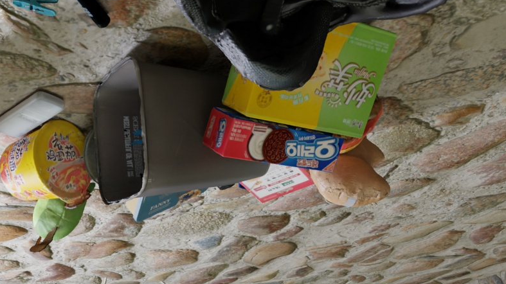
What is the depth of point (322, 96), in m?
0.774
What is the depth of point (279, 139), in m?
0.801
